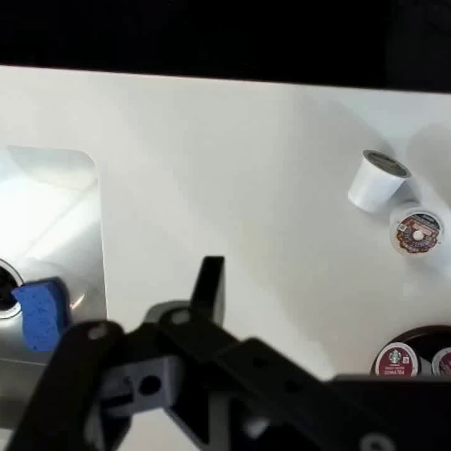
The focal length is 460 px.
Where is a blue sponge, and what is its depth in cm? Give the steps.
Position in the image: (42, 316)
Edges: (22, 321), (70, 308)
Size in pixels = sqrt((70 - 22)^2 + (321 - 308)^2) = 50 px
Actual size ≈ 8.4 cm
Depth = focal length * actual size / size in pixels = 460 * 8.4 / 50 = 77.3 cm
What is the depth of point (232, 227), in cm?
50.5
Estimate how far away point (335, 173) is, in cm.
47.0
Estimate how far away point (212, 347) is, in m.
0.100
